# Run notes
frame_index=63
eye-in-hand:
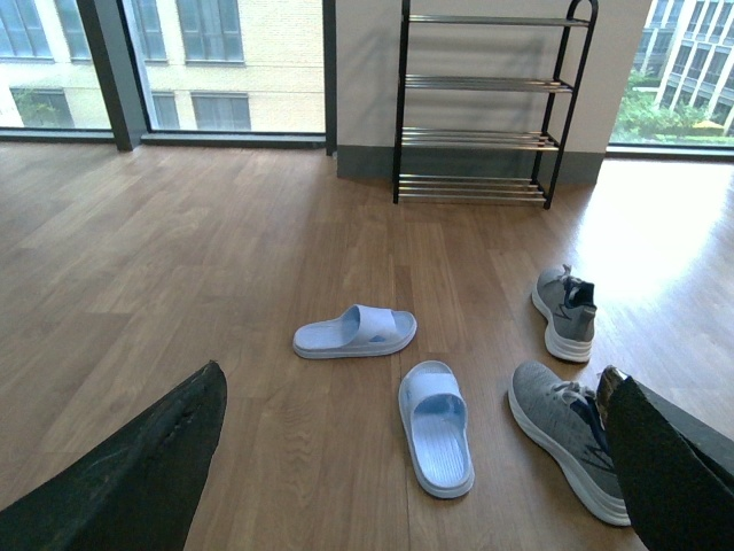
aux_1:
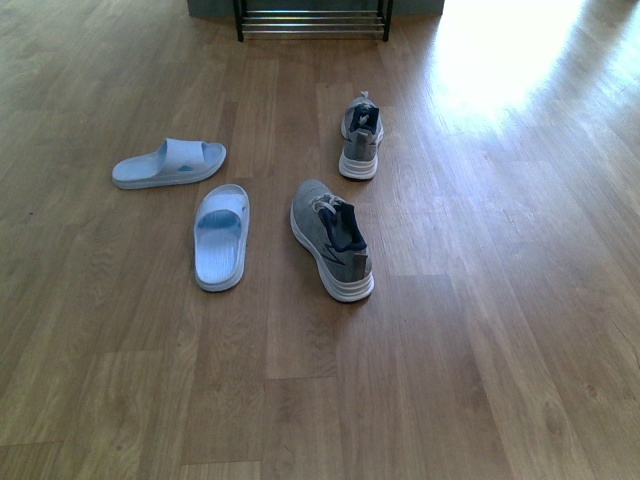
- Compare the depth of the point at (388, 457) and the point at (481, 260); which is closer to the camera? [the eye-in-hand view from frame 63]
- the point at (388, 457)
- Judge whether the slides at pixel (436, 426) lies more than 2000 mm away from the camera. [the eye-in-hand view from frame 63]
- no
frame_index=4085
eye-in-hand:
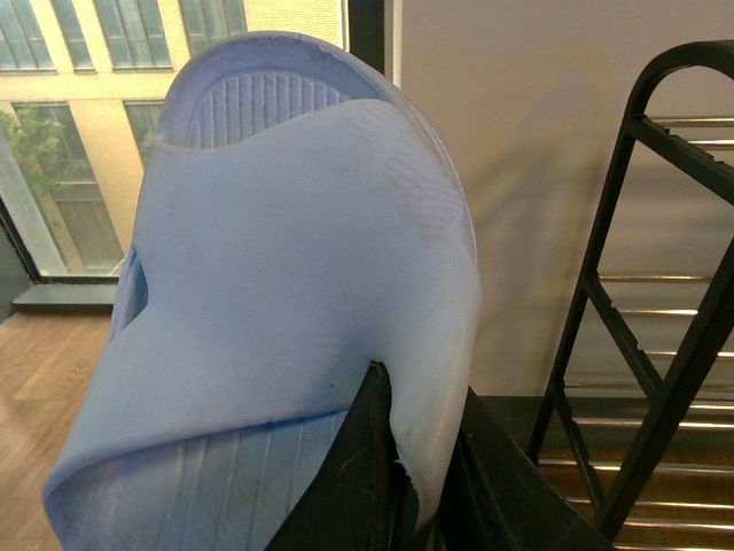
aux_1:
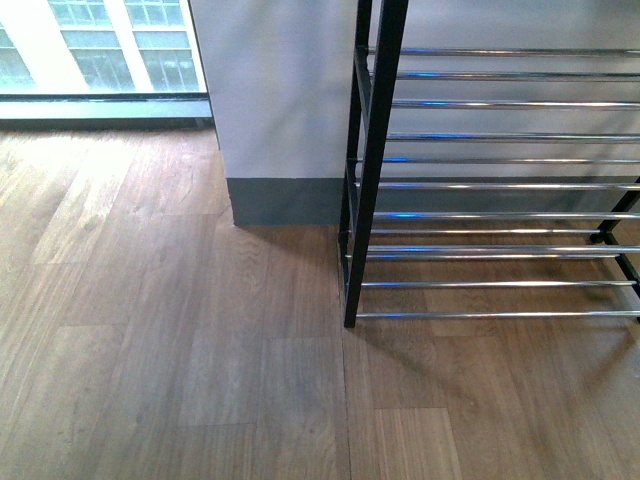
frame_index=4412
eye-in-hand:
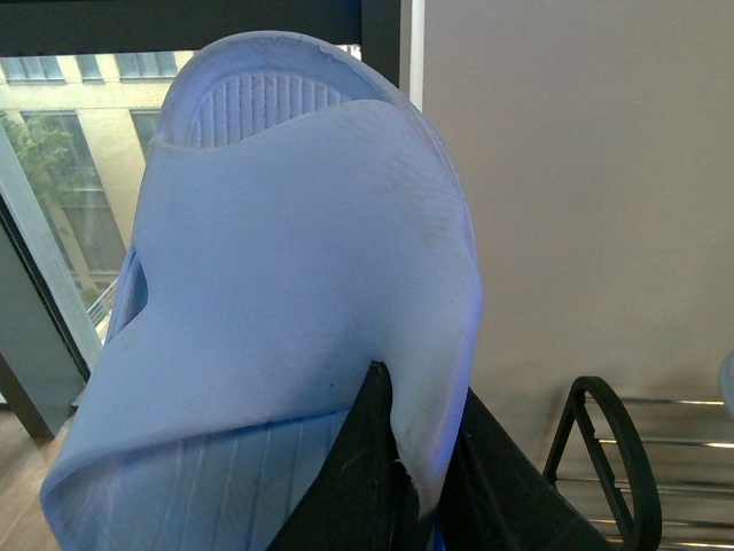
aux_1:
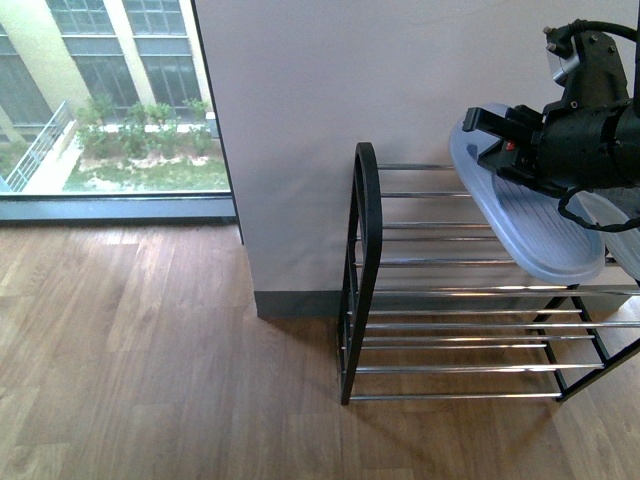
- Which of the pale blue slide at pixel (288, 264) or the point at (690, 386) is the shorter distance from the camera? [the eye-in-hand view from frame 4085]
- the pale blue slide at pixel (288, 264)
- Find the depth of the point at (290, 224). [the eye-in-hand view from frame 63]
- approx. 1290 mm
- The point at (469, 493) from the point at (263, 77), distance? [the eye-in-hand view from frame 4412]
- approx. 125 mm
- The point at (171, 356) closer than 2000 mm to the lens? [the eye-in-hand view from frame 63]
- yes
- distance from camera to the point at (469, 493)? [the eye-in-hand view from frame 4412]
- approx. 67 mm
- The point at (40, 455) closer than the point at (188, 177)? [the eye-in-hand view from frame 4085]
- no
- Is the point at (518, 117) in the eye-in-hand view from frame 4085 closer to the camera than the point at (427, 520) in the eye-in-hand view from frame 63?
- yes
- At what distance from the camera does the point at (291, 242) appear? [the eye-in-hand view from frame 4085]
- approx. 105 mm
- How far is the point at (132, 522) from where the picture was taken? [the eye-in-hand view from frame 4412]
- approx. 110 mm
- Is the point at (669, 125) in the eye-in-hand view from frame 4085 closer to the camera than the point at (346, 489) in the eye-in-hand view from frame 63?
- yes
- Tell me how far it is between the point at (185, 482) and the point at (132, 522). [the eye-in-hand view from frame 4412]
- approx. 15 mm
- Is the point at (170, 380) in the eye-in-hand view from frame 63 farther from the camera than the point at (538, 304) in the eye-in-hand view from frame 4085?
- yes
